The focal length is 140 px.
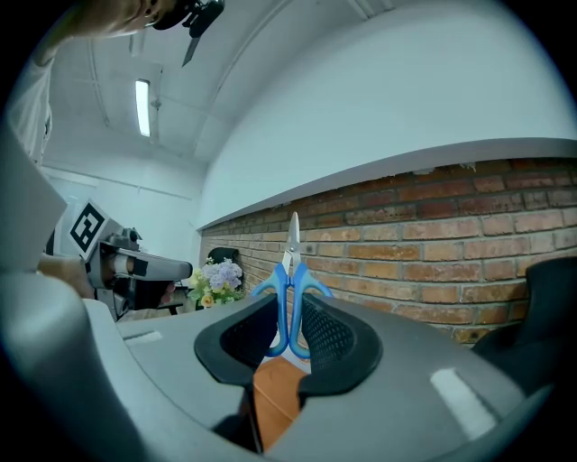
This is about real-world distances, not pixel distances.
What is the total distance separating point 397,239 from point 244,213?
897 mm

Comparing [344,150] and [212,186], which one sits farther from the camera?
[212,186]

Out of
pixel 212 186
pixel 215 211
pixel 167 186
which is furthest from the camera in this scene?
pixel 167 186

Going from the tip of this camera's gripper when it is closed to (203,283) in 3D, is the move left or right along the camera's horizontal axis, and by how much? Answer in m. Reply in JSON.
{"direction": "left", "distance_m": 0.289}

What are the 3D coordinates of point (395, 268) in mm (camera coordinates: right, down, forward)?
(311, 118, 330)

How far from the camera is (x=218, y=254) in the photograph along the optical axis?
1.084 metres

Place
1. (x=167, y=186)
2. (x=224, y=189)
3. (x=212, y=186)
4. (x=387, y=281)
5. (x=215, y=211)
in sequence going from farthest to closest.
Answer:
(x=167, y=186), (x=212, y=186), (x=215, y=211), (x=224, y=189), (x=387, y=281)

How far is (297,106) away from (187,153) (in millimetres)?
3383

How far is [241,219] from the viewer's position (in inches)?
45.66

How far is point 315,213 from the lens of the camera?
22.89 inches

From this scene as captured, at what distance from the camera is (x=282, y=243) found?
0.707m

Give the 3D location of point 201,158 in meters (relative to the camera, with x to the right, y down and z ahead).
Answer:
(-2.152, -1.711, 2.779)

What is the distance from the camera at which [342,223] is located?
48.3 centimetres

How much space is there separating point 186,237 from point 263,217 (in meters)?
2.720

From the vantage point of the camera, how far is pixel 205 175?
2.936 m

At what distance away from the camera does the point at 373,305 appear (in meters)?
0.351

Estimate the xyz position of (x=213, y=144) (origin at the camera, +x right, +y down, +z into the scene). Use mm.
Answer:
(-1570, -1721, 2335)

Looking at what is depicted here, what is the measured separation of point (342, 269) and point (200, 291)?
1.661 feet

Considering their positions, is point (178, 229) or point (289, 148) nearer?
point (289, 148)

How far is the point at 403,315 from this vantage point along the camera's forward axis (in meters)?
0.281

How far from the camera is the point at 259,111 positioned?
1026mm

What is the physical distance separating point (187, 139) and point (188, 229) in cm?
195.1

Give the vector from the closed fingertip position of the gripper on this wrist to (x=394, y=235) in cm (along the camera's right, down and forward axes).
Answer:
(32.2, -2.9, 24.1)

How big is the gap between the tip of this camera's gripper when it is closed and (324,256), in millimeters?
439

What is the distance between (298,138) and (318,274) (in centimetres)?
58.4

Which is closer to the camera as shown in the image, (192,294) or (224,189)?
(192,294)

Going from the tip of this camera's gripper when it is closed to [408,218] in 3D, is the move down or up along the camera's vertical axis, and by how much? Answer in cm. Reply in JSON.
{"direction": "up", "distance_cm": 8.0}
